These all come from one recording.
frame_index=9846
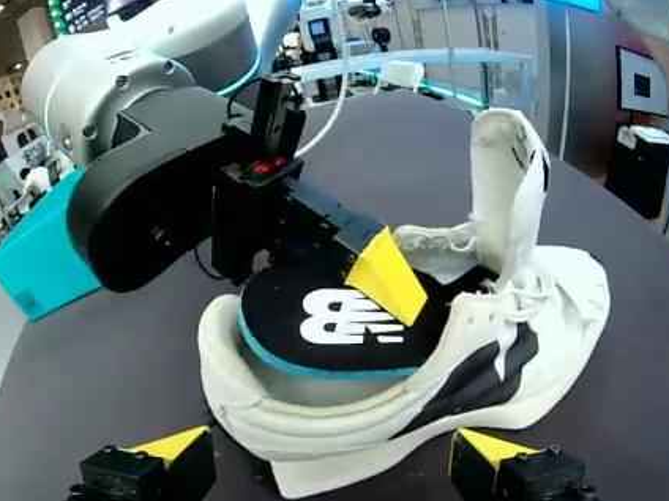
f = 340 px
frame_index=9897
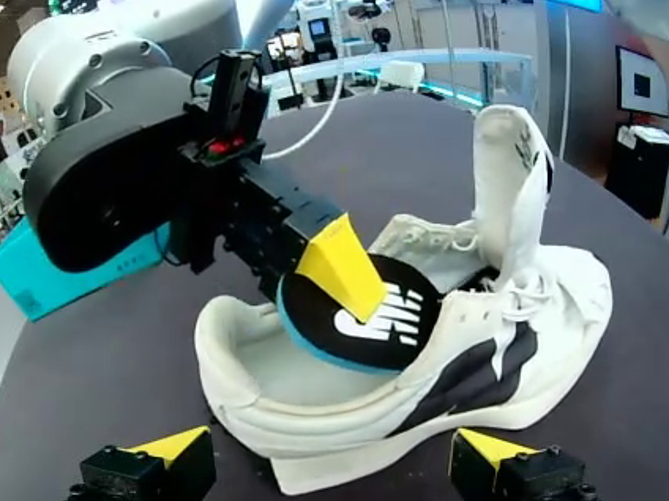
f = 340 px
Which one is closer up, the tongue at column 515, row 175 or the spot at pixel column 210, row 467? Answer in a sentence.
Comparing the tongue at column 515, row 175 and the spot at pixel column 210, row 467, the smaller distance from the camera belongs to the spot at pixel column 210, row 467.

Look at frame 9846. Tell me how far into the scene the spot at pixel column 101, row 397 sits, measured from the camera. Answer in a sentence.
The estimated depth of the spot at pixel column 101, row 397 from the camera is 24.6 cm.

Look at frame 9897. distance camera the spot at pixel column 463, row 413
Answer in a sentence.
The estimated depth of the spot at pixel column 463, row 413 from the camera is 15.6 cm.

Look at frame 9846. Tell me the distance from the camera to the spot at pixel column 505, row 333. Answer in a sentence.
The camera sees the spot at pixel column 505, row 333 at a depth of 14.1 cm.

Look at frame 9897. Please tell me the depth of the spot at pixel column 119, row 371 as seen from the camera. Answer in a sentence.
The spot at pixel column 119, row 371 sits 27.1 cm from the camera.

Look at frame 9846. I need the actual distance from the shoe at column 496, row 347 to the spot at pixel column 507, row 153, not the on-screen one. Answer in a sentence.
Going straight from the shoe at column 496, row 347 to the spot at pixel column 507, row 153 covers 9.2 cm.

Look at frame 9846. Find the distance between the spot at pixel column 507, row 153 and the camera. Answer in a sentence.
Along the camera's viewing axis, the spot at pixel column 507, row 153 is 13.8 cm out.

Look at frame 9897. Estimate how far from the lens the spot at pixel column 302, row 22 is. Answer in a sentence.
The estimated depth of the spot at pixel column 302, row 22 from the camera is 250.5 cm.

